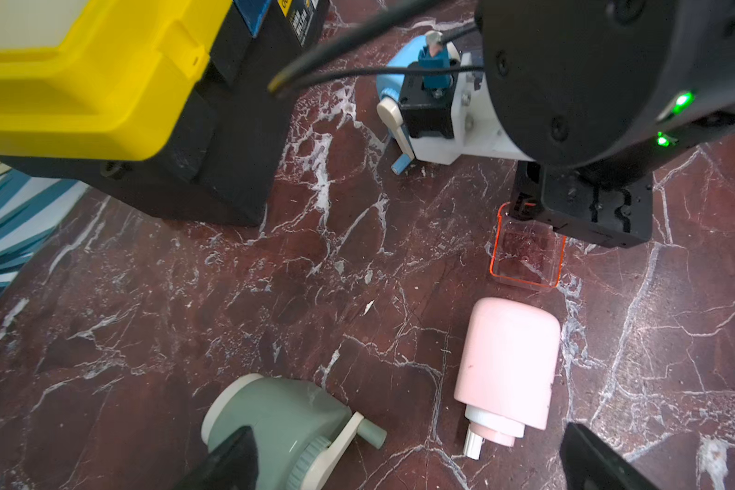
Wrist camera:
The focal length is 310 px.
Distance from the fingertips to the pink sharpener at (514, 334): 11.2 centimetres.
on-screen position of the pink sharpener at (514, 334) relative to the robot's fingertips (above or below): Above.
